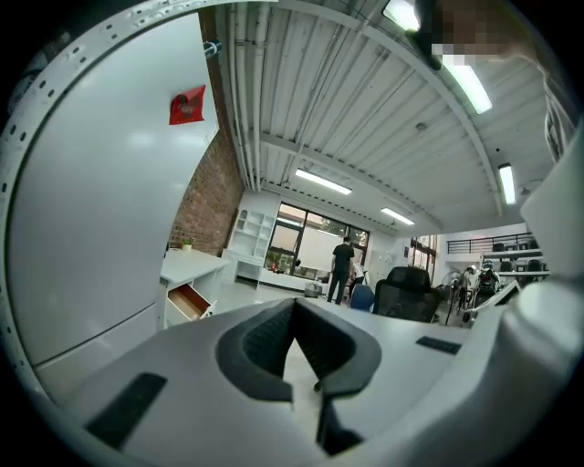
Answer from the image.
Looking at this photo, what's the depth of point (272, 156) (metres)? 2.696 metres
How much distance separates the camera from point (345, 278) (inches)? 115.8 inches
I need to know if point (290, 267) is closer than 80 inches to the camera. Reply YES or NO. NO
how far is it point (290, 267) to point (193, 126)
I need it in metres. 3.998 metres
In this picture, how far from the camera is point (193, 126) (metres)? 0.357 metres
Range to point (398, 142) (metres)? 1.531 metres
